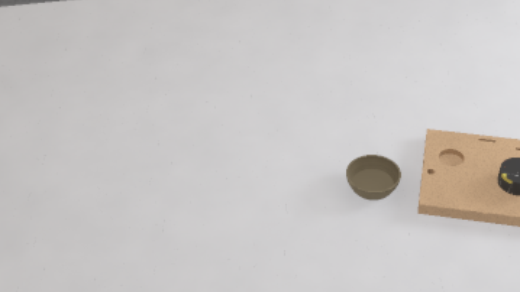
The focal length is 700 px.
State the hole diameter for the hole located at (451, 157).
Around 3.4 centimetres.
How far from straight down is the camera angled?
Around 49 degrees.
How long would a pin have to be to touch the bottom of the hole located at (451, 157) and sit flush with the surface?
Around 0.9 centimetres.
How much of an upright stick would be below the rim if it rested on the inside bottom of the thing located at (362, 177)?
Around 1.8 centimetres.
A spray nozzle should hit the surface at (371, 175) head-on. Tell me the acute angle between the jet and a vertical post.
Around 3 degrees.
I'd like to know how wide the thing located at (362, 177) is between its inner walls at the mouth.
Around 6.6 centimetres.
